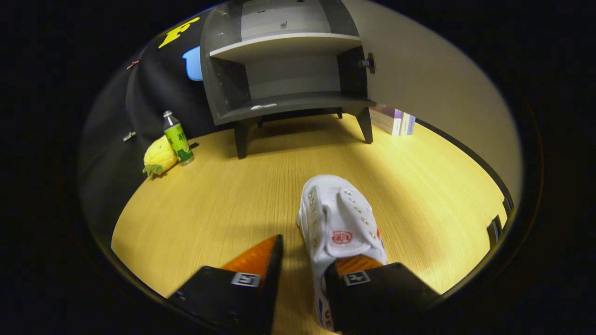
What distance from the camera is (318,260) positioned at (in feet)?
0.322

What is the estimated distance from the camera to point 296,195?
0.784ft

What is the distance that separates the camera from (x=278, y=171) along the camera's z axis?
0.302 metres

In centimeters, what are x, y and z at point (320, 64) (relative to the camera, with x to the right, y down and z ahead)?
(7.3, -47.9, 43.9)

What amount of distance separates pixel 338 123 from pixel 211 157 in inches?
17.46

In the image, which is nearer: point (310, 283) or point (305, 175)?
point (310, 283)

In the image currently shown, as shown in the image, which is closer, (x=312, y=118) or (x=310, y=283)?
(x=310, y=283)

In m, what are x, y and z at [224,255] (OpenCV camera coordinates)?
(-0.102, 0.125, 0.156)

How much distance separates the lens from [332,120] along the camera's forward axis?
54.9cm

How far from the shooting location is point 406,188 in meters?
0.212

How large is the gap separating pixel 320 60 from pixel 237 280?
684 millimetres

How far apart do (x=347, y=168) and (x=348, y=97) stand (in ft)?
0.657

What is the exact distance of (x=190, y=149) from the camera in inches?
15.80

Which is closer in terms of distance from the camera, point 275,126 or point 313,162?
point 313,162

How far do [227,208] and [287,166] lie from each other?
152mm

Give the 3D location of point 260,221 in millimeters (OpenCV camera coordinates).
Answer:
(-58, 78, 203)

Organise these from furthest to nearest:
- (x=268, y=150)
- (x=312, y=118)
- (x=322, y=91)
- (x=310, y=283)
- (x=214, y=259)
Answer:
(x=312, y=118)
(x=322, y=91)
(x=268, y=150)
(x=214, y=259)
(x=310, y=283)

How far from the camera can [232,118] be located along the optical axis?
0.277 metres

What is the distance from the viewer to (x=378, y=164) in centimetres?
27.6

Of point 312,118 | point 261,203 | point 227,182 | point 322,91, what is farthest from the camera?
point 312,118

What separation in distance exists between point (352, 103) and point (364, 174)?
6.76 inches

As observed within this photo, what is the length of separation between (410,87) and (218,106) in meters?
0.363

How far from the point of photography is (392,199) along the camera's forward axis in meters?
0.199
